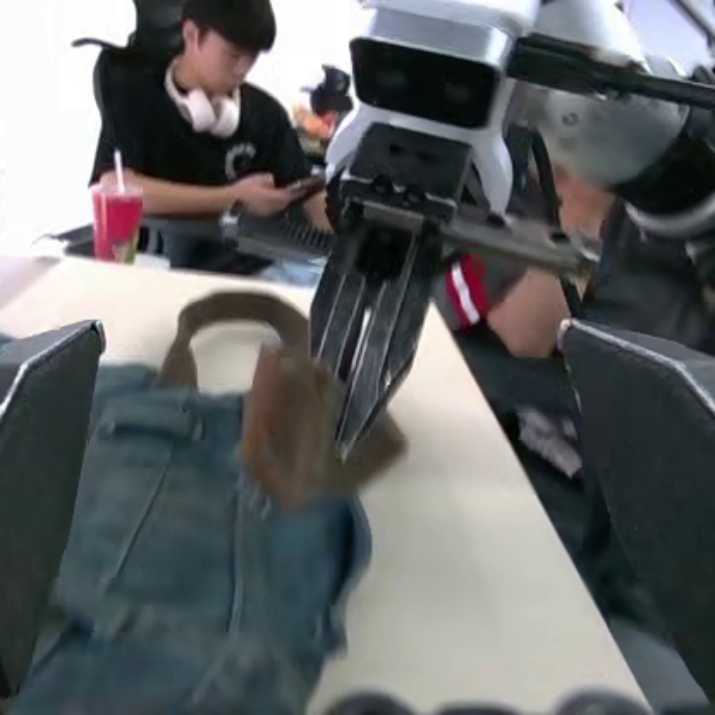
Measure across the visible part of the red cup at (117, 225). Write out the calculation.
Real size ≈ 7.2 cm
Edge pixels: (95, 225), (140, 225)
Size in the image = 140 - 95 = 45 px
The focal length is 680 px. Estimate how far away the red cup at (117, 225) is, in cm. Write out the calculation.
Depth = focal length * real size / size in the image = 680 * 7.2 / 45 = 108.8 cm
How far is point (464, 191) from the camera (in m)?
0.234
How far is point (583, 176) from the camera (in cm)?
31.8
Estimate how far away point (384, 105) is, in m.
0.231
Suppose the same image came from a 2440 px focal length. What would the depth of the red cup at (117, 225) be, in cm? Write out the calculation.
Depth = focal length * real size / size in the image = 2440 * 7.2 / 45 = 390.4 cm
